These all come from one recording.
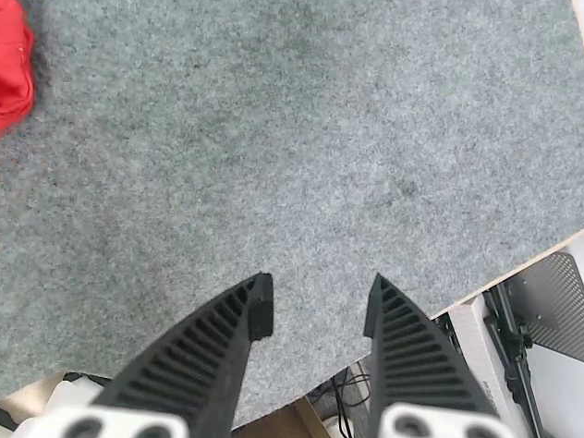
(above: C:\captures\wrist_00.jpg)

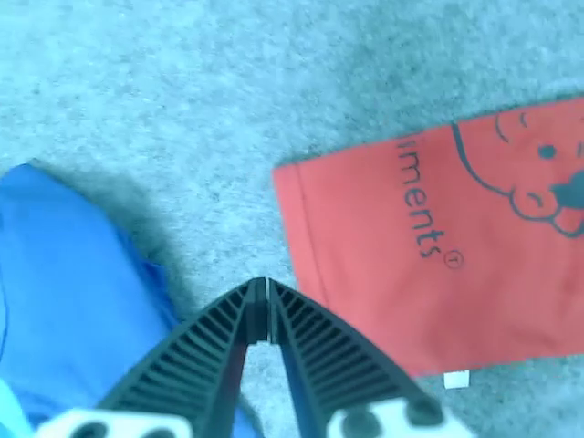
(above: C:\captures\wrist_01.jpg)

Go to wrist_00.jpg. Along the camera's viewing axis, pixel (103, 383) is 258 mm out.
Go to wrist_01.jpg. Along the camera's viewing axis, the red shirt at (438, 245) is 259 mm out.
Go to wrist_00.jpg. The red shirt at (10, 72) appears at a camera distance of 224 mm.
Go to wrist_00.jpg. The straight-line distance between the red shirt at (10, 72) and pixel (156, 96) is 75 mm.
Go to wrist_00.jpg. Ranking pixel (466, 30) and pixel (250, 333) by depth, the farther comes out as pixel (466, 30).
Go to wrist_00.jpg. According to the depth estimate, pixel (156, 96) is 256 mm from the camera.
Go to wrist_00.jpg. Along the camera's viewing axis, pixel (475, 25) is 308 mm out.
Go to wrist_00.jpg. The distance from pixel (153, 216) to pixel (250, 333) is 165 mm.
